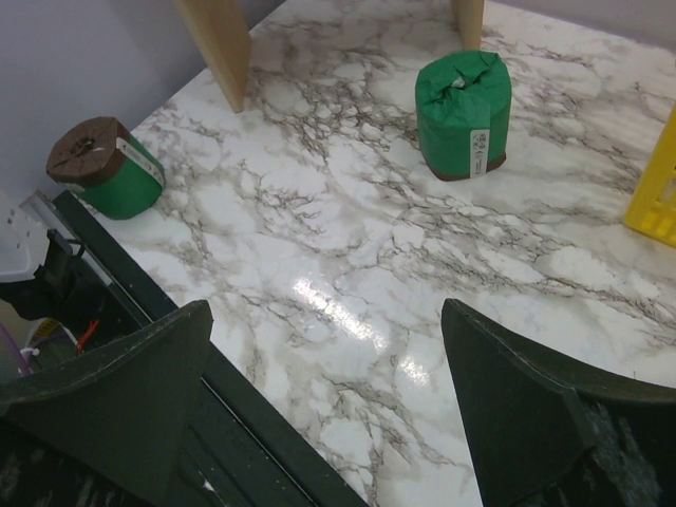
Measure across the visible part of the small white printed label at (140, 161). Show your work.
Actual size ≈ 9.5 cm
Edge pixels: (116, 140), (164, 182)
Size in pixels = sqrt((164 - 116)^2 + (182 - 140)^2) = 64 px
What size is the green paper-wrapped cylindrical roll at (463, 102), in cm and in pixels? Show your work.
Actual size ≈ 14.9 cm
Edge pixels: (459, 51), (471, 177)
Size in pixels = sqrt((471 - 459)^2 + (177 - 51)^2) = 127 px
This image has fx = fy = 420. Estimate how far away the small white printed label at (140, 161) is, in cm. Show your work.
Depth = focal length * actual size / size in pixels = 420 * 9.5 / 64 = 62.3 cm
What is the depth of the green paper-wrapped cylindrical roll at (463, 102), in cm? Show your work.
Depth = focal length * actual size / size in pixels = 420 * 14.9 / 127 = 49.3 cm
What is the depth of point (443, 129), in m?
0.457
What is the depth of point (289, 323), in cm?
49.7
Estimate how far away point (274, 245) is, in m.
0.556
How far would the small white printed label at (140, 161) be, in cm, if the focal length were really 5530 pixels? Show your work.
Depth = focal length * actual size / size in pixels = 5530 * 9.5 / 64 = 820.9 cm
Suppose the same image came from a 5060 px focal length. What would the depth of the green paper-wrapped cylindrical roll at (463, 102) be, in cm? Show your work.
Depth = focal length * actual size / size in pixels = 5060 * 14.9 / 127 = 593.7 cm
